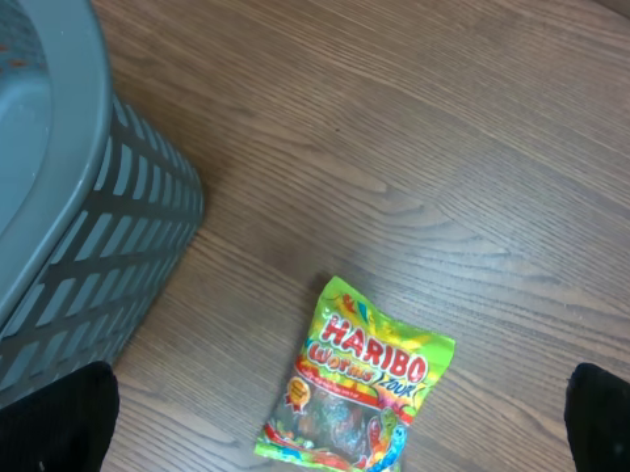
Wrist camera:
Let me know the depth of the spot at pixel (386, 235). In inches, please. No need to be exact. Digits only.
16
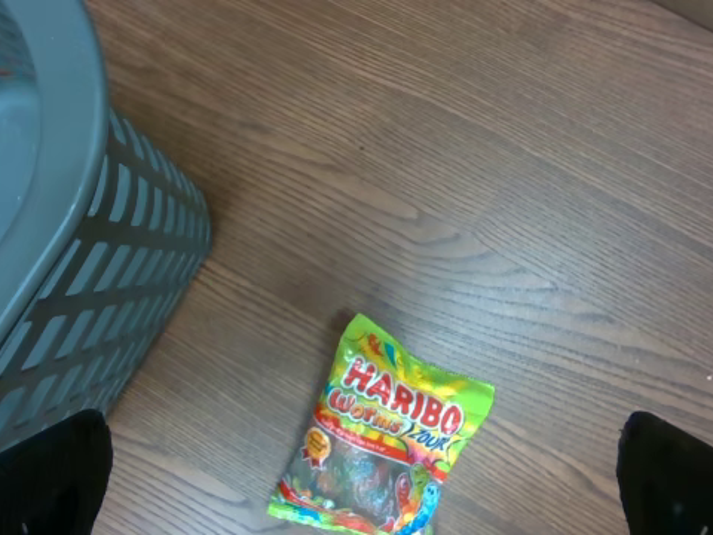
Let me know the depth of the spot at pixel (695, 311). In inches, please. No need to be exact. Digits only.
16
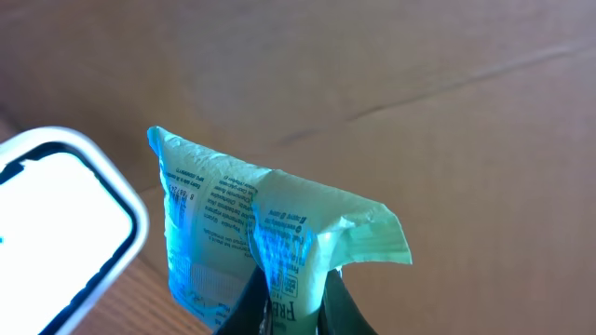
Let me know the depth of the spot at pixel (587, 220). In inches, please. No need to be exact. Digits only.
11
